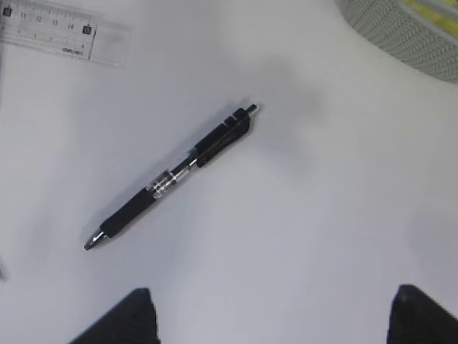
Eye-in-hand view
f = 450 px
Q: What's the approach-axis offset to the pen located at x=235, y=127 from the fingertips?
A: Approximately 205 millimetres.
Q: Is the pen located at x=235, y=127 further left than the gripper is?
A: yes
